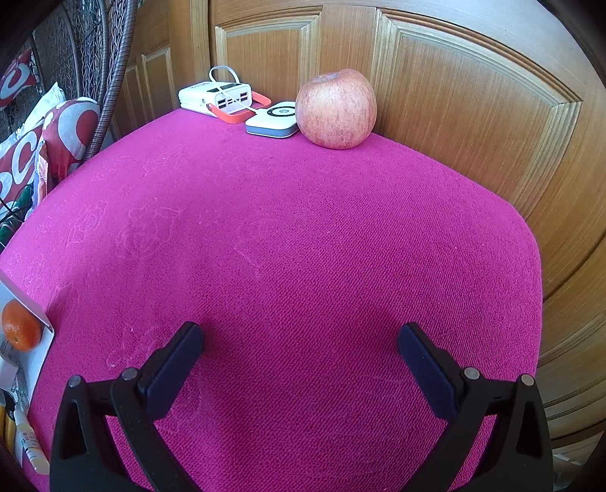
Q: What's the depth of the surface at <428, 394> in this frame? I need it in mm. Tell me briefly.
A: The camera sees the surface at <428, 394> at a depth of 71 mm.
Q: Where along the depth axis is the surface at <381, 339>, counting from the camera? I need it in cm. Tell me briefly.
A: The estimated depth of the surface at <381, 339> from the camera is 11.0 cm.
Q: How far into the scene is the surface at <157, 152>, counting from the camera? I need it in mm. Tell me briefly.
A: From where the picture was taken, the surface at <157, 152> is about 228 mm away.
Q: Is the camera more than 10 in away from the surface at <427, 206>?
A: No.
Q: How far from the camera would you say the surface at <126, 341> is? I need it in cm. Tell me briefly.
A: The distance between the lens and the surface at <126, 341> is 10.1 cm.
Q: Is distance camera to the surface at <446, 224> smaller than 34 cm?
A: Yes.
